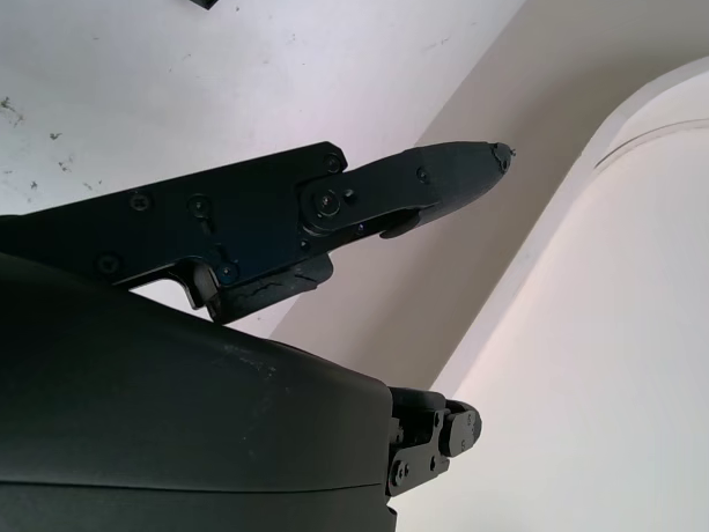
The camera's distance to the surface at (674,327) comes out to 91.8 cm.
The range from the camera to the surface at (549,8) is 108.7 cm.
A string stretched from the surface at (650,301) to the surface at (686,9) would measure 65.4 cm.
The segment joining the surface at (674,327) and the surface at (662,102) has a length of 47.5 cm.
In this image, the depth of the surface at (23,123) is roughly 23.5 cm.
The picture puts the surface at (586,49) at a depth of 112.7 cm.
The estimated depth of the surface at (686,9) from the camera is 99.6 cm.
